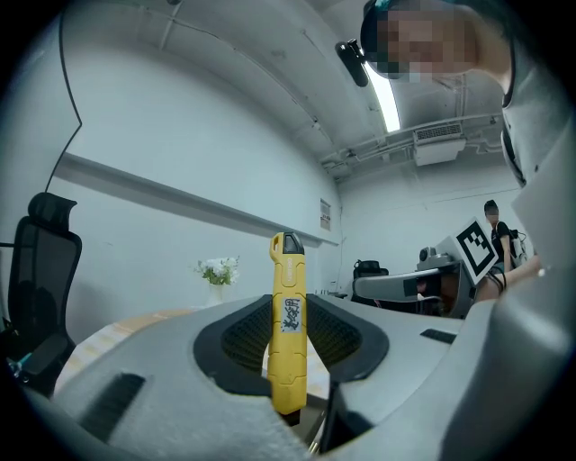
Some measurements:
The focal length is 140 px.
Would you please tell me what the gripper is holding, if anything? A yellow utility knife
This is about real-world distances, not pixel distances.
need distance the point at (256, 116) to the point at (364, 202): ~2.50 metres
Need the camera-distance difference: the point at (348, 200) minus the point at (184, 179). ~2.00 metres
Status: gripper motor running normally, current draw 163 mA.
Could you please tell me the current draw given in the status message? The reported current draw is 163 mA.
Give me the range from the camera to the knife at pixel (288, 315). ~0.10 metres
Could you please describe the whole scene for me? This is a wide-angle view of a white-walled room, with a yellow utility knife held between dark gripper fingers in the foreground. A black office chair stands on the left, and white flowers sit on a table with a checked cloth. On the right there are two people, one close to the camera with a blurred face and one further back, near a black-and-white square marker.
